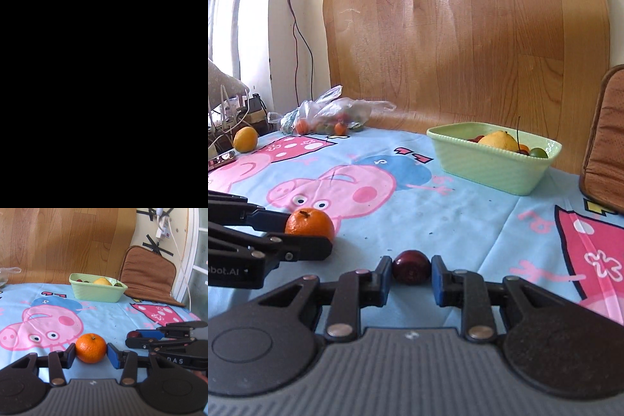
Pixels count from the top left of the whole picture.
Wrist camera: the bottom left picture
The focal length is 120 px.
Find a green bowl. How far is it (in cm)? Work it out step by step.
Position in the image: (98, 295)
Edges: (71, 285), (125, 291)
Apparent size = sqrt((125 - 71)^2 + (291 - 285)^2) = 54 px
Actual size ≈ 15.1 cm
Distance from the camera = focal length * actual size / apparent size = 120 * 15.1 / 54 = 33.6 cm
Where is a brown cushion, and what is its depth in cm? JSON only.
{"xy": [147, 275], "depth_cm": 53.8}
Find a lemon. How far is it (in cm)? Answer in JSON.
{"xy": [102, 282], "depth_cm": 33.0}
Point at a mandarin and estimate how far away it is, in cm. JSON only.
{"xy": [91, 348], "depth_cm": 13.3}
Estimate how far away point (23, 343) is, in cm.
15.9
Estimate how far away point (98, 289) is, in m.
0.314
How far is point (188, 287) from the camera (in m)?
0.432
